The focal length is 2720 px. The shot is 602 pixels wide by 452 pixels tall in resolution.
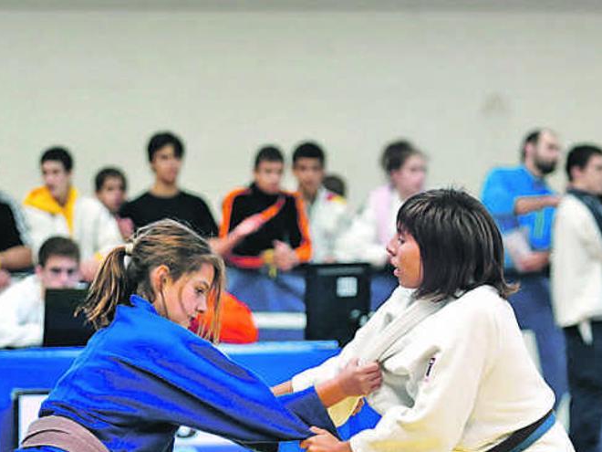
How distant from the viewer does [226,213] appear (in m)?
15.3

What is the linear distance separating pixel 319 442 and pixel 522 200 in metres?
8.23

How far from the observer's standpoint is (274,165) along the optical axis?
15523mm

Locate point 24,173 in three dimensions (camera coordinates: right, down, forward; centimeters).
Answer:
(-220, -42, 2162)

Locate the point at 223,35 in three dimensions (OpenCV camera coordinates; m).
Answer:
(-0.63, -1.57, 22.40)

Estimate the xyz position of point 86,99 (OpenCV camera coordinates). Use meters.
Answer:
(-1.74, -1.02, 22.06)

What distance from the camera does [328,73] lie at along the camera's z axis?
22.9m

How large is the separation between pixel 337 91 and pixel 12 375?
42.9 ft

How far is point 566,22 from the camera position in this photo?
23.5m

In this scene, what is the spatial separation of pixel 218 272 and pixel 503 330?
0.81 metres

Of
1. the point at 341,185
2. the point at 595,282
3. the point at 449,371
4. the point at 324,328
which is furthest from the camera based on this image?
the point at 341,185

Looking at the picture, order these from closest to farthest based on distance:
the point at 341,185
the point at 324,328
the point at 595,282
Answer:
the point at 324,328, the point at 595,282, the point at 341,185

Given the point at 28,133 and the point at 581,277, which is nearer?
the point at 581,277

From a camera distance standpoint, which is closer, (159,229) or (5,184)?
(159,229)

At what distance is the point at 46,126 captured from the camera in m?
21.8

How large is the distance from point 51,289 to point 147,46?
11.4 m

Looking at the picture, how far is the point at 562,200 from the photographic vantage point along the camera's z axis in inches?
590

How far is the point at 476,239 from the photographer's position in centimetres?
723

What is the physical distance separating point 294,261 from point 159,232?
7292mm

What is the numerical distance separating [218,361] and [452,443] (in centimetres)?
66

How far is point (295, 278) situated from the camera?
48.4 ft

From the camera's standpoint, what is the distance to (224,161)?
22517 mm
